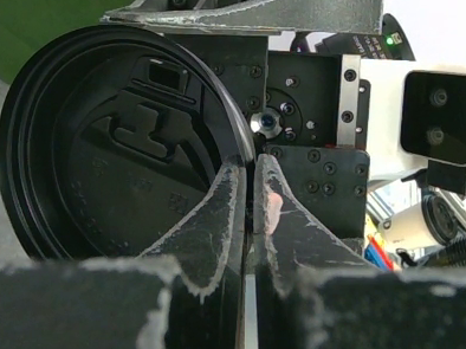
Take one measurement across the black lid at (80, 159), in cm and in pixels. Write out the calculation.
Physical size ≈ 8.5 cm
Opposite edges: (10, 220), (198, 59)
Size in pixels = √((198 − 10)² + (220 − 59)²) = 248 px
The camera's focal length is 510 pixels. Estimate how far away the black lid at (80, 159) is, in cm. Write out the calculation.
Depth = focal length × physical size ÷ size in pixels = 510 × 8.5 ÷ 248 = 17.5 cm
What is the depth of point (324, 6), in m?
0.215
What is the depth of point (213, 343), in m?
0.051
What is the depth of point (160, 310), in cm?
3.4
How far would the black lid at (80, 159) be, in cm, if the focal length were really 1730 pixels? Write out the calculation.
Depth = focal length × physical size ÷ size in pixels = 1730 × 8.5 ÷ 248 = 59.3 cm
